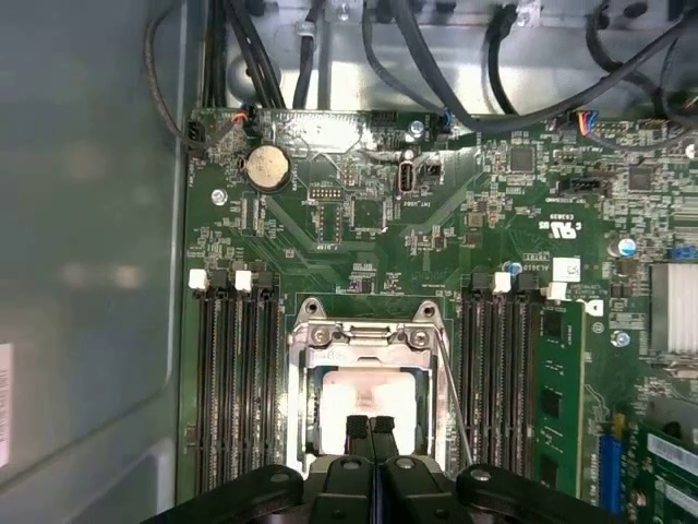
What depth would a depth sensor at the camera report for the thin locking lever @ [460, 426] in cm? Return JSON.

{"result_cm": 20.3}

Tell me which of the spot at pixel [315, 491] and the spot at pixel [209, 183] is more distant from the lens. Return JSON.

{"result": "spot at pixel [209, 183]"}

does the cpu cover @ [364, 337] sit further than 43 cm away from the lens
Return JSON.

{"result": false}

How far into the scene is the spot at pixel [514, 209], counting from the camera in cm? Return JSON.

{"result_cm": 20.8}

